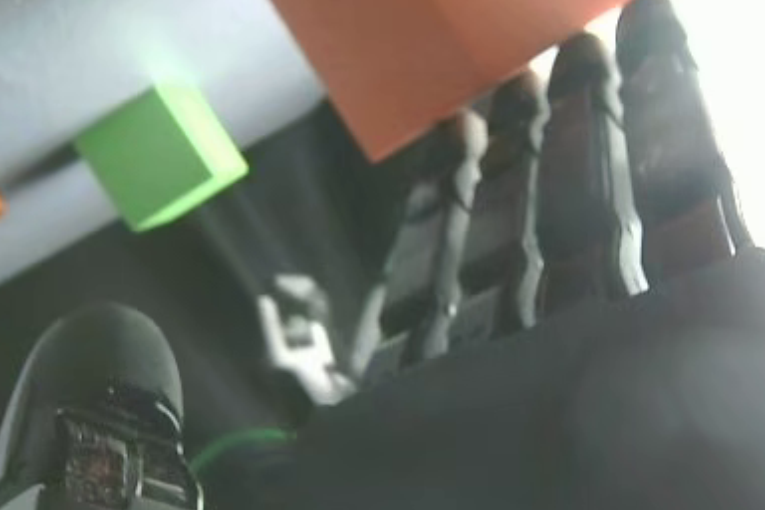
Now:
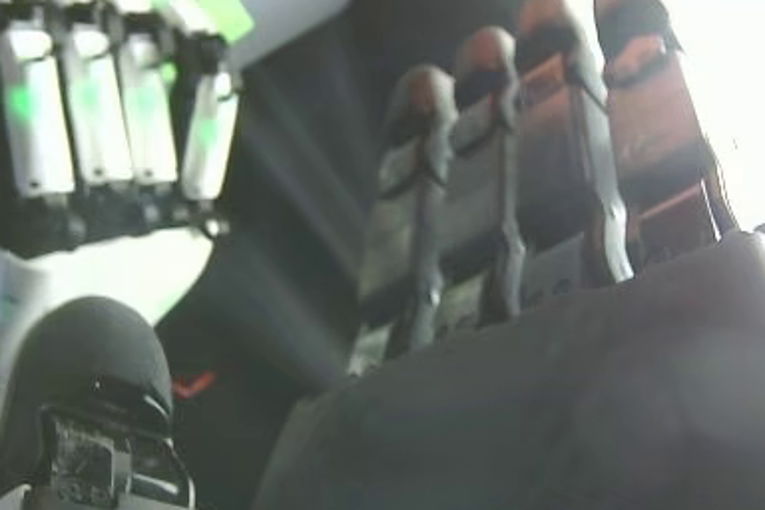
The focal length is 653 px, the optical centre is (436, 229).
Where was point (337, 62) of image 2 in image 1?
[303, 160]
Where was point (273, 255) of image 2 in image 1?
[233, 353]
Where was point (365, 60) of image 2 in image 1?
[330, 158]
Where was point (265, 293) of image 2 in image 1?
[223, 392]
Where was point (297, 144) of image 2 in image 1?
[261, 240]
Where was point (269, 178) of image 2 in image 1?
[232, 274]
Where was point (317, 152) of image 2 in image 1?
[281, 248]
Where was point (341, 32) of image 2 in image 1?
[307, 132]
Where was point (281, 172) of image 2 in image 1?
[244, 268]
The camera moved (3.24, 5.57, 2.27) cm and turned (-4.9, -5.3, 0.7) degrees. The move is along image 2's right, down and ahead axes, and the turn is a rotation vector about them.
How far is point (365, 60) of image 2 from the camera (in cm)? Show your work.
In image 1: (330, 158)
Lens distortion: small
Without the rotation = (330, 158) rotated by (4.9, 5.3, -0.7) degrees = (389, 103)
Disparity in y = 103 − 60 = 43 px
Pixels from centre = 103 − 229 = -126 px
Depth = (focal length × move down − pixels from centre × move ahead) / disparity = (653 × 5.57 − (-126) × 2.27) / 43 = (3637.21 − (-286.02)) / 43 = 3923.23 / 43 = 91.2 cm
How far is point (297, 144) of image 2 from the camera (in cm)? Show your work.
In image 1: (261, 240)
Lens distortion: small
Without the rotation = (261, 240) rotated by (4.9, 5.3, -0.7) degrees = (324, 186)
Disparity in y = 186 − 144 = 42 px
Pixels from centre = 186 − 229 = -43 px
Depth = (focal length × move down − pixels from centre × move ahead) / disparity = (653 × 5.57 − (-43) × 2.27) / 42 = (3637.21 − (-97.61)) / 42 = 3734.82 / 42 = 88.9 cm
